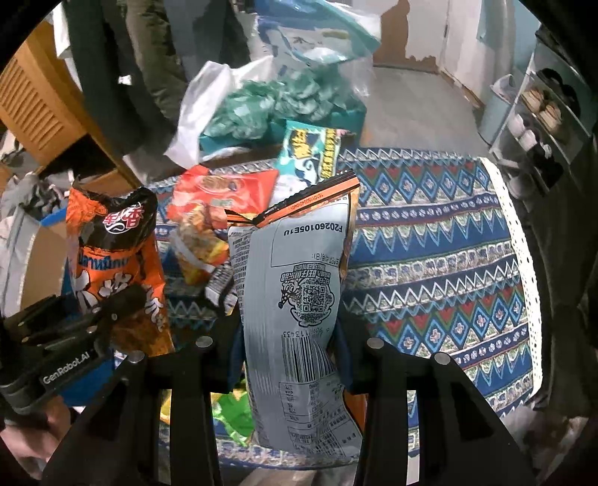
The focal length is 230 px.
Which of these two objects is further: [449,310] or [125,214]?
[449,310]

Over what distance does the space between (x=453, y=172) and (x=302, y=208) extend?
317mm

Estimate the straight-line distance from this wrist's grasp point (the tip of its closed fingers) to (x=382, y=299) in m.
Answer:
0.167

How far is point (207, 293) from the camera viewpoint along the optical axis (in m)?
0.257

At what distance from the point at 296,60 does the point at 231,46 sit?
250 millimetres

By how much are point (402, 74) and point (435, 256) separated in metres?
1.507

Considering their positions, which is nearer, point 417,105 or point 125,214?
point 125,214

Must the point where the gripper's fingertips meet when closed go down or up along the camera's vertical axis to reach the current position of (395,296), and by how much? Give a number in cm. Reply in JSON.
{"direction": "down", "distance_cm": 2.8}

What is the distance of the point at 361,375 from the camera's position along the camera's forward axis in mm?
66

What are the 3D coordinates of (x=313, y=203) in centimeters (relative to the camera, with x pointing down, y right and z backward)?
(-1.8, 1.1, -11.0)

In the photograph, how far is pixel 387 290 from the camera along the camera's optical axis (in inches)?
10.06

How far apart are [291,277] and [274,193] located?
0.722 feet

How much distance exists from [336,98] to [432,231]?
28.8cm

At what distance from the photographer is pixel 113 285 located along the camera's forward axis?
11.2 cm

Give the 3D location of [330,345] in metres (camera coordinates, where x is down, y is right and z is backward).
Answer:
(0.044, 0.017, -0.090)

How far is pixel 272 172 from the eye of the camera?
0.976ft

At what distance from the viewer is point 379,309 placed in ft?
0.814

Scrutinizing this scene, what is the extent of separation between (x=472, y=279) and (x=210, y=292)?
336 millimetres

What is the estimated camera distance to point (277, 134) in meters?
0.423

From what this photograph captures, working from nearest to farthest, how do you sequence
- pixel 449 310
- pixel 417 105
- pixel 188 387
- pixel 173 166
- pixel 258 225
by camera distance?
pixel 188 387 → pixel 258 225 → pixel 449 310 → pixel 173 166 → pixel 417 105

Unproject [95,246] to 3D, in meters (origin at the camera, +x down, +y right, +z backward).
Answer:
(0.002, -0.114, -0.101)

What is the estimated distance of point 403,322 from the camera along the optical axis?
23.6 centimetres

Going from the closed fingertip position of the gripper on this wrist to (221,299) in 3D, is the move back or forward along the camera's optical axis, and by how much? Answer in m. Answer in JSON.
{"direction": "forward", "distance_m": 0.107}

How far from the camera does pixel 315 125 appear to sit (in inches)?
15.08

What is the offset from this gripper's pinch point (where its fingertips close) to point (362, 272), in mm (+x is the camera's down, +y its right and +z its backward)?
(0, 87, -139)

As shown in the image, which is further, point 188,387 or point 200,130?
point 200,130

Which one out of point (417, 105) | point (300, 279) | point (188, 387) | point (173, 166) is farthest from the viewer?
point (417, 105)
